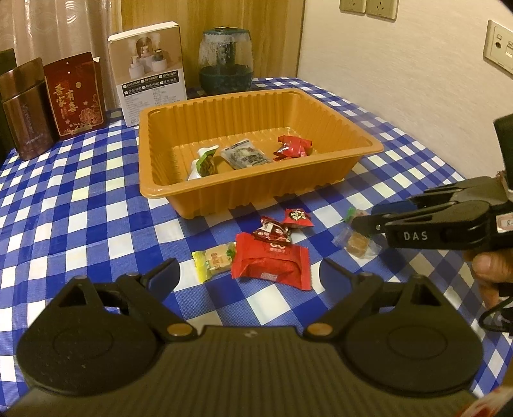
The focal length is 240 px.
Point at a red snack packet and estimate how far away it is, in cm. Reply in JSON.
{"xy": [275, 262], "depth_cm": 18.6}
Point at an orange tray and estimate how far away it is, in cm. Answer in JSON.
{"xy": [173, 132], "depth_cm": 33.8}
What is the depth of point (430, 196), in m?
0.186
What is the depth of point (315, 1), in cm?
48.1
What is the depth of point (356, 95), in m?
0.524
